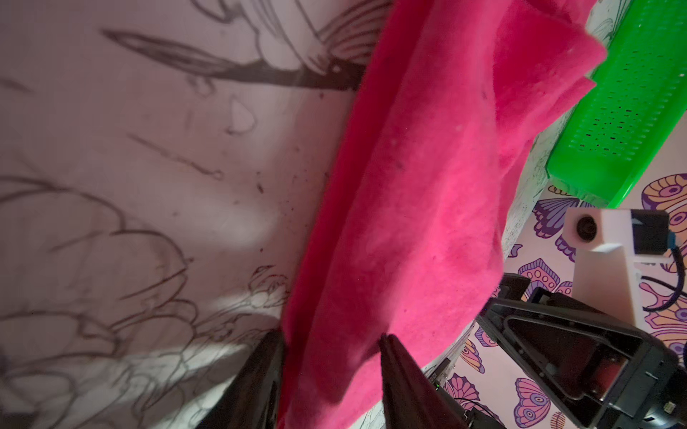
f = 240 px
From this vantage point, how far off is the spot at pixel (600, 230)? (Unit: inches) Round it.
I'd say 7 inches.

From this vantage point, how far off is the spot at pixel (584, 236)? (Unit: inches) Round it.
I'd say 7 inches.

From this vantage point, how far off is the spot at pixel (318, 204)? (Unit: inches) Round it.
I'd say 3 inches.

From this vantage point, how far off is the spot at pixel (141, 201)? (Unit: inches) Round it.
I'd say 2 inches.

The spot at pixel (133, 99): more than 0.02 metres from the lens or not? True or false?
True.

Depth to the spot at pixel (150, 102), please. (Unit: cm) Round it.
Approximately 4 centimetres.

